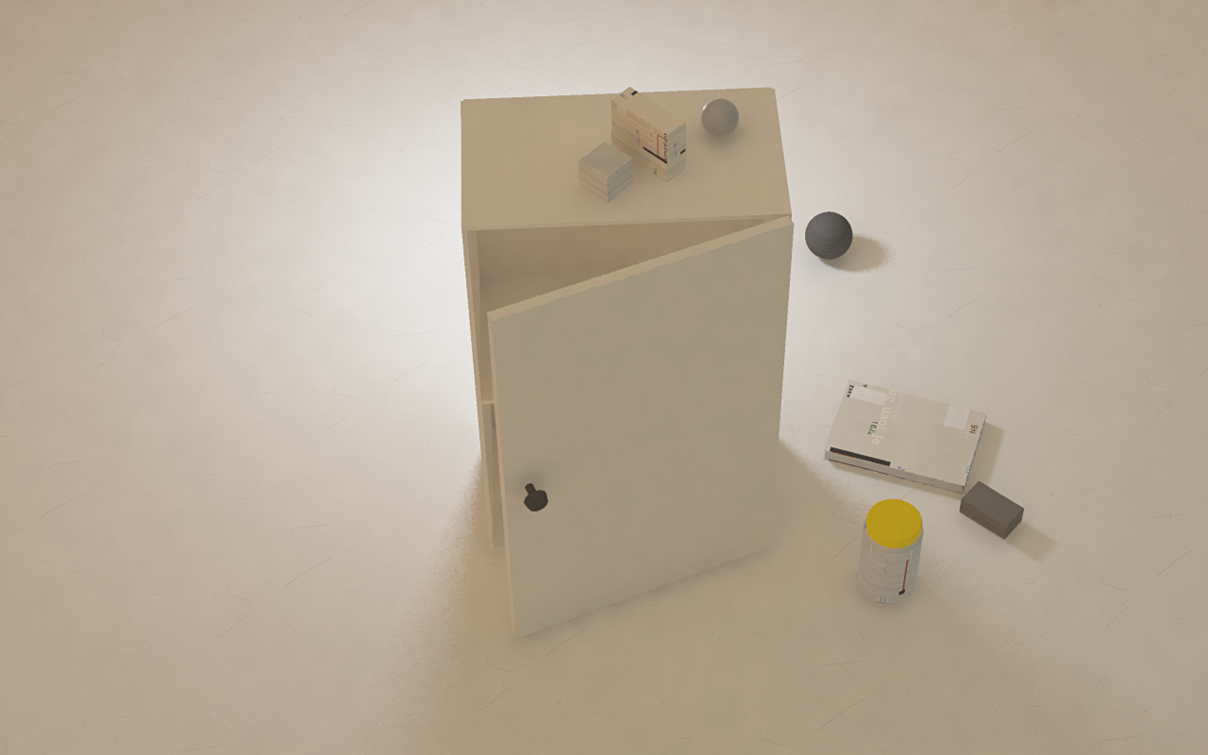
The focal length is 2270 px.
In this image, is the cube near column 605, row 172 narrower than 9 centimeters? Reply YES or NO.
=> YES
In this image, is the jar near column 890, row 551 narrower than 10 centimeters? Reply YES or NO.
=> YES
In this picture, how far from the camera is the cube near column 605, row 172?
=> 242 centimeters
